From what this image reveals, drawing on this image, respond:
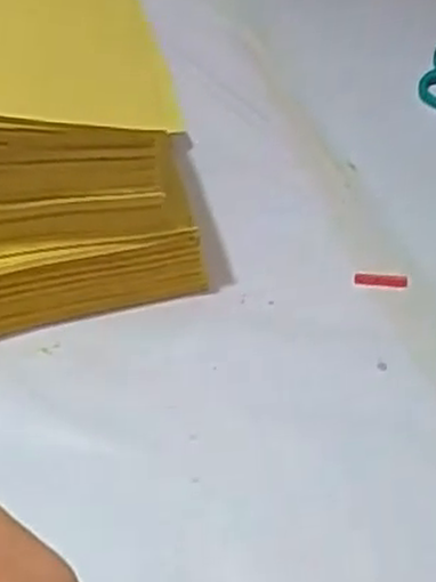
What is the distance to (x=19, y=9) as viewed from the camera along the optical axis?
53.6 cm

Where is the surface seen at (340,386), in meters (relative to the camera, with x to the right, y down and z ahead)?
(0.071, 0.056, 0.510)

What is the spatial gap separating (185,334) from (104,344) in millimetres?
49

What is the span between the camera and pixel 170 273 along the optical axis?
52.5 centimetres

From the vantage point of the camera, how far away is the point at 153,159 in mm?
457

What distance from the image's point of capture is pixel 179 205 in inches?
19.21

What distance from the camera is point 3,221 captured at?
461mm

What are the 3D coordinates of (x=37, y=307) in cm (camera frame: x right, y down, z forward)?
(-10.6, 1.0, 50.8)

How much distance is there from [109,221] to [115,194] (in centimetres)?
1.9

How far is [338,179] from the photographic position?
642 millimetres

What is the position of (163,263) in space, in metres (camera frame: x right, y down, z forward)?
(-0.032, -0.016, 0.516)

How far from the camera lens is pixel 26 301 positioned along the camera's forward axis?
50.1cm

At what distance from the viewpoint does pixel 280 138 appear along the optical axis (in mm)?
654

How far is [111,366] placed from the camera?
50.8cm
